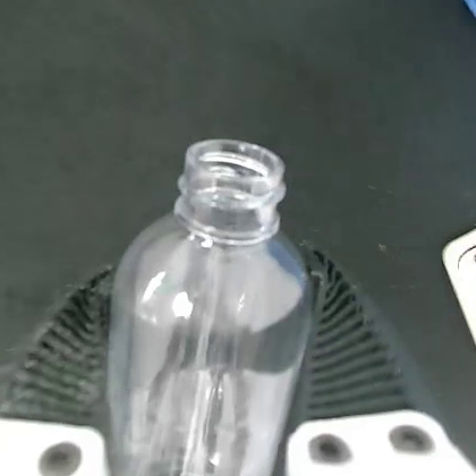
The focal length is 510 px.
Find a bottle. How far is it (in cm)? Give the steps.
Location: (212, 306)
Endpoints: (111, 307), (309, 312)
Size in pixels = √((309 - 111)² + (312 - 307)²) = 198 px
Actual size ≈ 4.5 cm
Depth = focal length · actual size / size in pixels = 510 · 4.5 / 198 = 11.6 cm
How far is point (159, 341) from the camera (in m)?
0.113
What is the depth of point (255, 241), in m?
0.114
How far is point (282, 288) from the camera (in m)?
0.114
